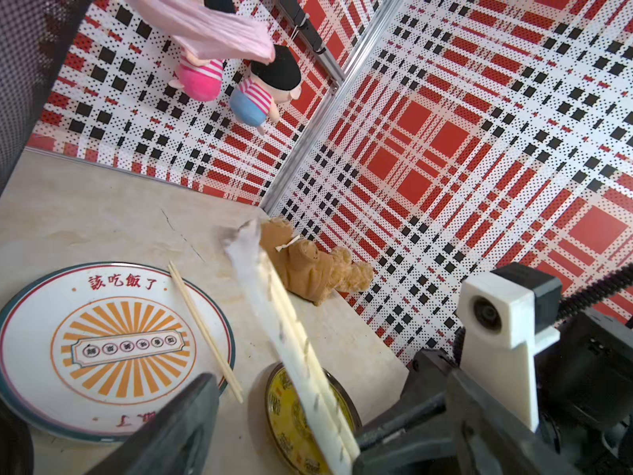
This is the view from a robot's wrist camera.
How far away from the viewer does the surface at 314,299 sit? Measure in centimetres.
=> about 57.1 cm
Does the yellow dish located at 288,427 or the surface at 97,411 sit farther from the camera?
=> the yellow dish located at 288,427
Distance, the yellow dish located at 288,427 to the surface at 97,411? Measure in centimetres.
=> about 18.8 cm
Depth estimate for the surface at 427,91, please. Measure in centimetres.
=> about 71.4 cm
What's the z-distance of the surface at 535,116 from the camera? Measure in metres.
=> about 0.589 m
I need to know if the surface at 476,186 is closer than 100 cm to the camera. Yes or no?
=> yes
